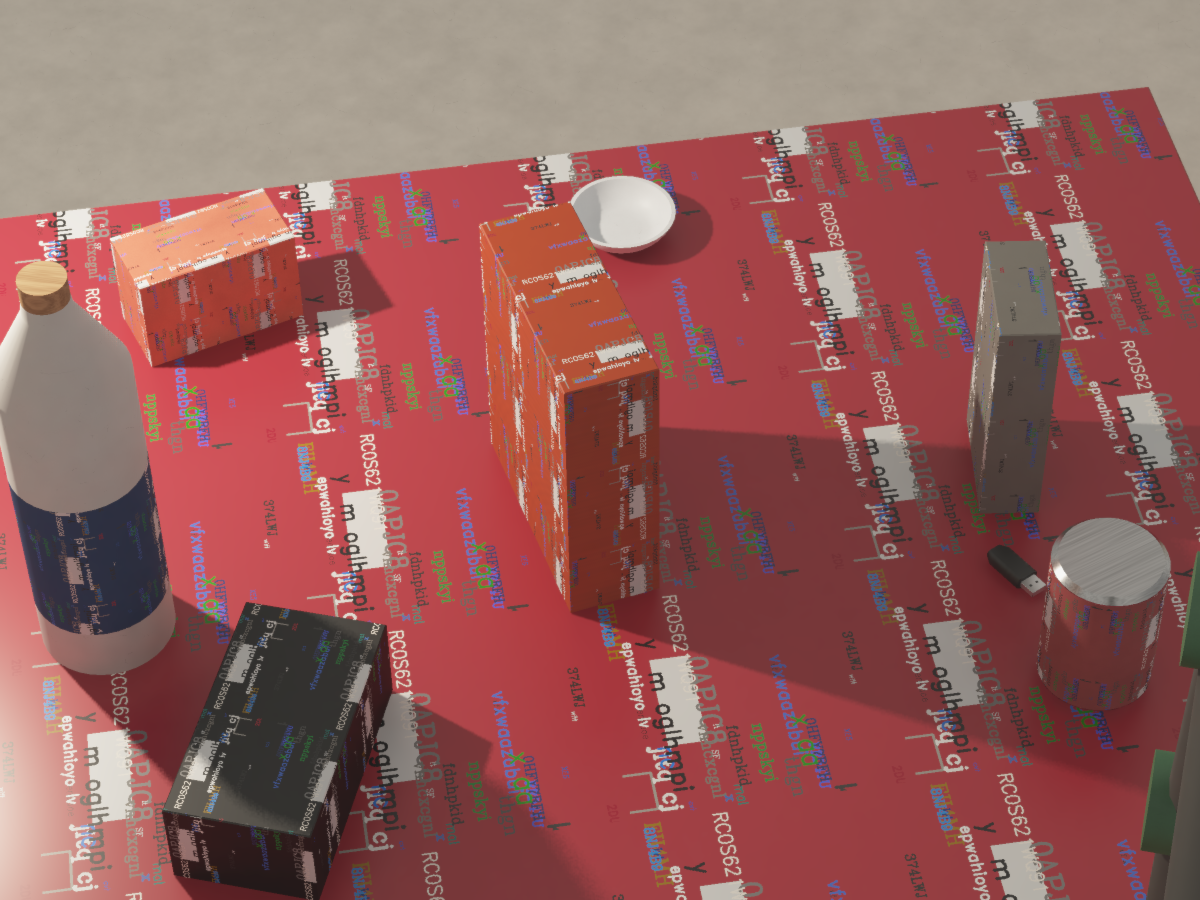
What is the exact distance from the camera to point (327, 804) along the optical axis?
6.159ft

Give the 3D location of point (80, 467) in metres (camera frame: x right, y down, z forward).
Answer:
(-0.314, 0.011, 1.882)

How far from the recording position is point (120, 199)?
12.364ft

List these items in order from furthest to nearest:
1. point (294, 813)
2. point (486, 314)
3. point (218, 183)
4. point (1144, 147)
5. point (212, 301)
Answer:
point (218, 183) → point (1144, 147) → point (212, 301) → point (486, 314) → point (294, 813)

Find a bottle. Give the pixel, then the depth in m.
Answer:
(81, 482), 1.891 m

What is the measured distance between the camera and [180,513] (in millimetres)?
2119

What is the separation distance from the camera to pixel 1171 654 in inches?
79.58

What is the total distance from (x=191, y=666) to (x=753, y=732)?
0.368 m

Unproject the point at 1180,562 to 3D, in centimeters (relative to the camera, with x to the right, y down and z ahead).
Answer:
(38.7, 7.5, 207.6)

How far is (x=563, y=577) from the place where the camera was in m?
2.044

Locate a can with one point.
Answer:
[1102,613]

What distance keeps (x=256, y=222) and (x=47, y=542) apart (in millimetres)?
364

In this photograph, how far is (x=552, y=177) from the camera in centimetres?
235.4

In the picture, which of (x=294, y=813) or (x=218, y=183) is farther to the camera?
(x=218, y=183)

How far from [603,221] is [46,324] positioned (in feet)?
1.934

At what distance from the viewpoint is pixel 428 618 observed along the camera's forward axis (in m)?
2.051

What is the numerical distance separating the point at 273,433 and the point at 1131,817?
0.652m

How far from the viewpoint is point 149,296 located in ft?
7.121

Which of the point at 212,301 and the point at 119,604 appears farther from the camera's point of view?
the point at 212,301
